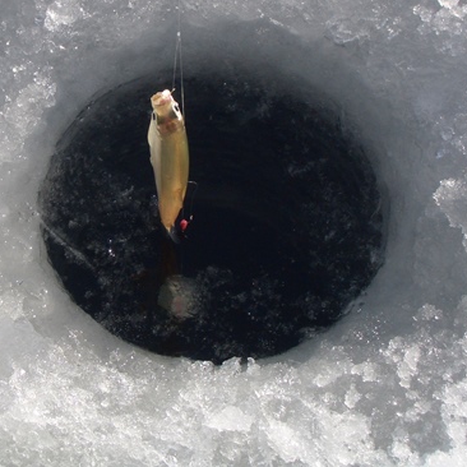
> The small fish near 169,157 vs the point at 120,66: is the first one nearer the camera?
Yes
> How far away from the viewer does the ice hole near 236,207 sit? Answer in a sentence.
From the lens, the ice hole near 236,207 is about 73.4cm away.
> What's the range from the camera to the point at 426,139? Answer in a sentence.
The point at 426,139 lies at roughly 69.8cm from the camera.
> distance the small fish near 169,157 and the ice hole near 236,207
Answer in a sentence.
The 3D distance between the small fish near 169,157 and the ice hole near 236,207 comes to 12.4cm.
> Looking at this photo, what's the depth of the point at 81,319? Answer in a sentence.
From where the picture was taken, the point at 81,319 is about 70.5cm away.
